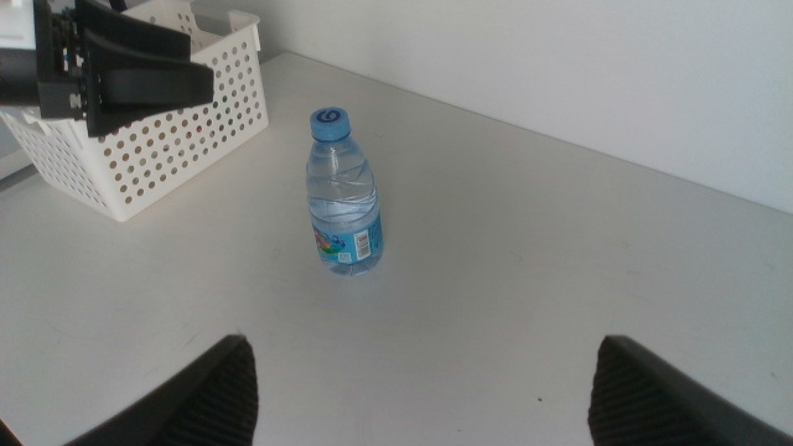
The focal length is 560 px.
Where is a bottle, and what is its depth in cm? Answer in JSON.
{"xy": [345, 198], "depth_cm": 47.6}
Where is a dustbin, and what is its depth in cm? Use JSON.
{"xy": [161, 143], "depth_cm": 61.6}
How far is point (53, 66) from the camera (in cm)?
29.4
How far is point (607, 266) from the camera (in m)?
0.529
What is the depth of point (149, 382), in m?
0.460
